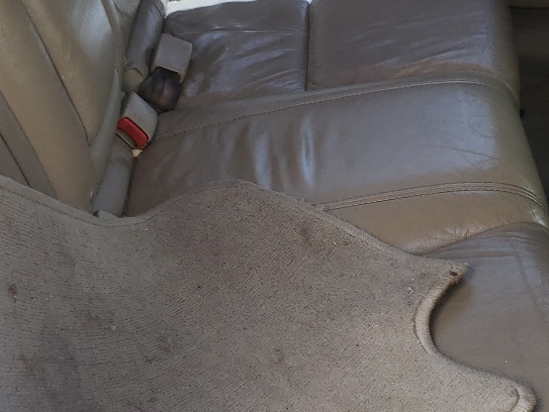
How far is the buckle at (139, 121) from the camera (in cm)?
125.0
